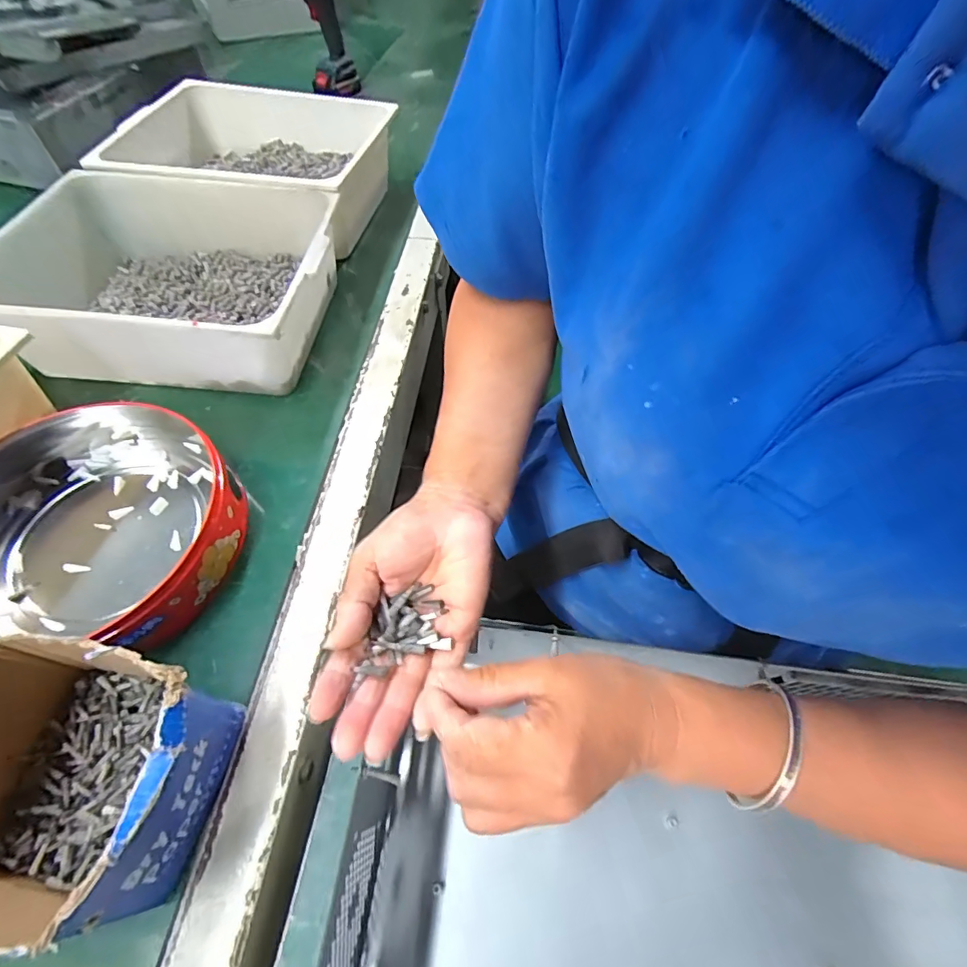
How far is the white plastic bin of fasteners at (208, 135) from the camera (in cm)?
74.2
